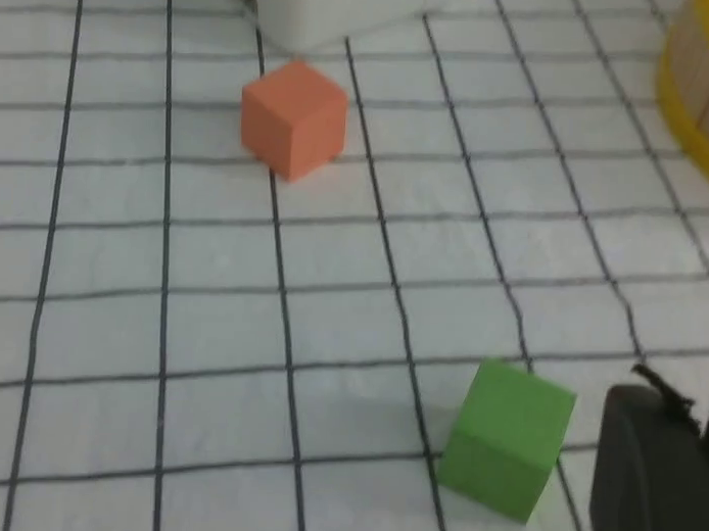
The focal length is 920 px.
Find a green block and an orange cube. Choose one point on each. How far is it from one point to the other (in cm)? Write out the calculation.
Green block: pixel (512, 424), depth ≈ 30.8 cm
Orange cube: pixel (294, 102), depth ≈ 41.4 cm
Difference in the image plane ≈ 14.3 cm
Depth difference = 41.4 - 30.8 = 10.6 cm
Straight-line distance = √(difference in the image plane² + depth difference²) = √(14.3² + 10.6²) = 17.8 cm
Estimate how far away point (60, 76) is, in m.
0.467
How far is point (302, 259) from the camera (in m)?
0.396
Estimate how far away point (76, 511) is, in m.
0.309
